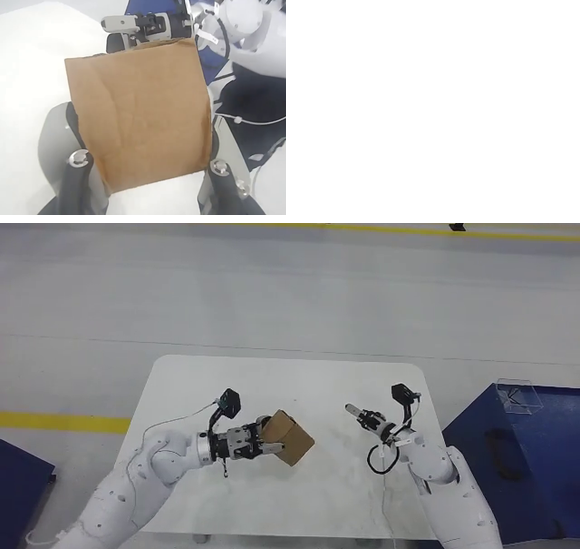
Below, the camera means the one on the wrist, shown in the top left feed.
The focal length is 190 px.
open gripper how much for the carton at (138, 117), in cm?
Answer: 8.0cm.
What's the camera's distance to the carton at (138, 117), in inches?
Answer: 4.5in.
